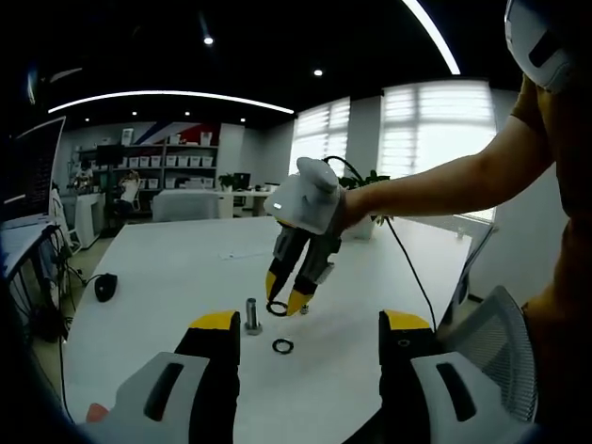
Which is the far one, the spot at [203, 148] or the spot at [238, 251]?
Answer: the spot at [203, 148]
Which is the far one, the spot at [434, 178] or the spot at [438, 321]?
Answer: the spot at [438, 321]
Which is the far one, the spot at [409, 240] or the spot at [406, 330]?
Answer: the spot at [409, 240]
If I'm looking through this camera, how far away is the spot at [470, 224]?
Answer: around 1.488 m
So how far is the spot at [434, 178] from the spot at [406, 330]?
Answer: around 0.238 m
